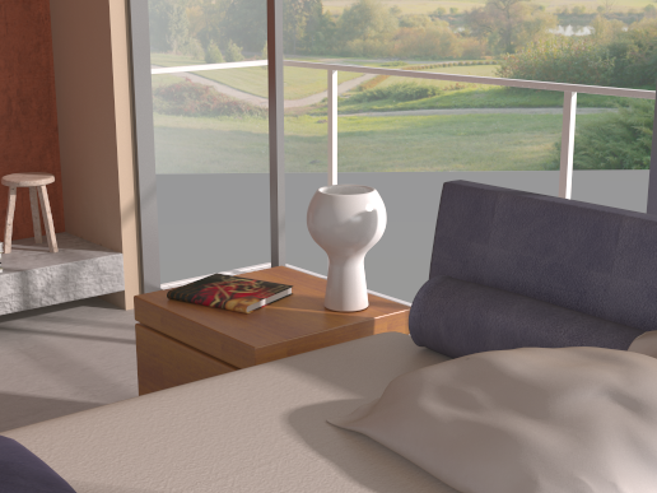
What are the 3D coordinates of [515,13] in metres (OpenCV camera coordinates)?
(3.45, -4.32, 21.46)

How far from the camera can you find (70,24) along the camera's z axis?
5.15 meters

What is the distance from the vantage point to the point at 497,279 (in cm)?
284

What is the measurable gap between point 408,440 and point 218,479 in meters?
0.37

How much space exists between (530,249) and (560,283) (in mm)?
123

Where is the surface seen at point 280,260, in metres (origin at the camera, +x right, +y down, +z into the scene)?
(-0.19, 0.06, 4.41)

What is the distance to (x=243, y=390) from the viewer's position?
258cm

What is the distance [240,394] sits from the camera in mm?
2562

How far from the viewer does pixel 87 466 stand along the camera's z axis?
2.18 metres

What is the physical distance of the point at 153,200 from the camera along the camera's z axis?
512 centimetres

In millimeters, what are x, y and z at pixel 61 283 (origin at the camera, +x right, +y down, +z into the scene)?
(-1178, 162, 4924)

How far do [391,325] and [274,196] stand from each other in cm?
129

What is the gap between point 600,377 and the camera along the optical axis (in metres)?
2.08

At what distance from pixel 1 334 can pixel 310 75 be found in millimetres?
17329

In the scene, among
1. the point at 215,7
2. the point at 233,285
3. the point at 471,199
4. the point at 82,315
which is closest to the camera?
the point at 471,199

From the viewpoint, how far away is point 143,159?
505 centimetres

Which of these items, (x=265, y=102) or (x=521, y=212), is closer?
(x=521, y=212)

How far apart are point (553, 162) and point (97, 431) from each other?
20.4m

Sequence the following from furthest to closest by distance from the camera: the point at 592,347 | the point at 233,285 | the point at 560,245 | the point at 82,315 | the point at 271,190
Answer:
the point at 82,315 → the point at 271,190 → the point at 233,285 → the point at 560,245 → the point at 592,347

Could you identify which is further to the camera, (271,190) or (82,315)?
(82,315)

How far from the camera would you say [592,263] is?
2627 mm

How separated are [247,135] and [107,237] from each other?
16.9 meters
